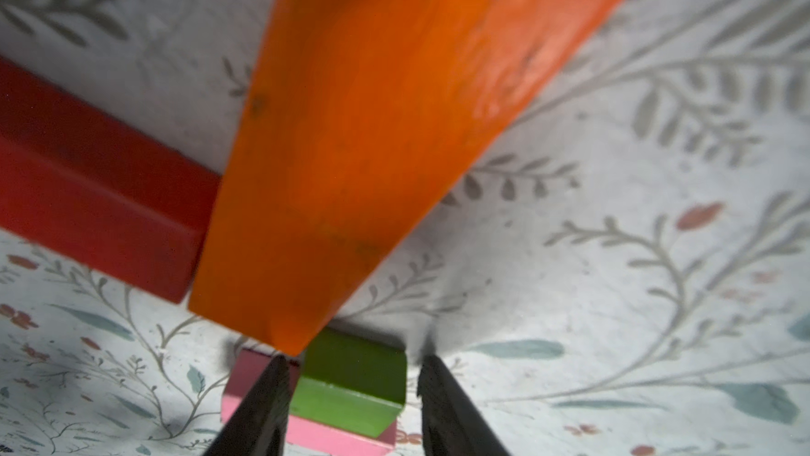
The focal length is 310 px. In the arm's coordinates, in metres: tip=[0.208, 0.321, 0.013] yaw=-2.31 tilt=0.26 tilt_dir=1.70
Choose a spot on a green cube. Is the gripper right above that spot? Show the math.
Green cube: at (351, 389)
Going straight down, the gripper lands at: (362, 369)
Error right in the image: about -0.002 m
Error up in the image: about 0.008 m, ignoring height (the point only appears below the landing spot because of the viewpoint)
Image right, in the arm's axes = (cos(yaw), sin(yaw)) = (cos(-2.31), sin(-2.31)) = (-0.674, -0.739)
Image up, in the arm's axes = (-sin(yaw), cos(yaw)) = (0.739, -0.674)
Move = error right * image right + error up * image up = -0.002 * (-0.674, -0.739) + 0.008 * (0.739, -0.674) = (0.007, -0.004) m
Target = tip + move = (0.208, 0.321) + (0.007, -0.004) = (0.215, 0.317) m
Length of the move = sqrt(0.007^2 + (-0.004)^2) = 0.008 m
Lined up (within 0.02 m)? 0.008 < 0.02, so yes
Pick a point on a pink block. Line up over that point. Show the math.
Pink block: at (323, 438)
Going straight down, the gripper lands at: (362, 369)
Error right in the image: about -0.012 m
Error up in the image: about -0.031 m
Image right, in the arm's axes = (cos(yaw), sin(yaw)) = (cos(-2.31), sin(-2.31)) = (-0.674, -0.739)
Image up, in the arm's axes = (-sin(yaw), cos(yaw)) = (0.739, -0.674)
Move = error right * image right + error up * image up = -0.012 * (-0.674, -0.739) + (-0.031) * (0.739, -0.674) = (-0.015, 0.030) m
Target = tip + move = (0.208, 0.321) + (-0.015, 0.030) = (0.193, 0.351) m
Length of the move = sqrt((-0.015)^2 + 0.030^2) = 0.034 m
Lined up to begin with (within 0.02 m)? 0.034 >= 0.02, so no
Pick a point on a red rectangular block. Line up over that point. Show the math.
Red rectangular block: at (42, 166)
Going straight down, the gripper lands at: (362, 369)
Error right in the image: about -0.052 m
Error up in the image: about 0.072 m
Image right, in the arm's axes = (cos(yaw), sin(yaw)) = (cos(-2.31), sin(-2.31)) = (-0.674, -0.739)
Image up, in the arm's axes = (-sin(yaw), cos(yaw)) = (0.739, -0.674)
Move = error right * image right + error up * image up = -0.052 * (-0.674, -0.739) + 0.072 * (0.739, -0.674) = (0.088, -0.010) m
Target = tip + move = (0.208, 0.321) + (0.088, -0.010) = (0.296, 0.311) m
Length of the move = sqrt(0.088^2 + (-0.010)^2) = 0.089 m
Lined up to begin with (within 0.02 m)? 0.089 >= 0.02, so no
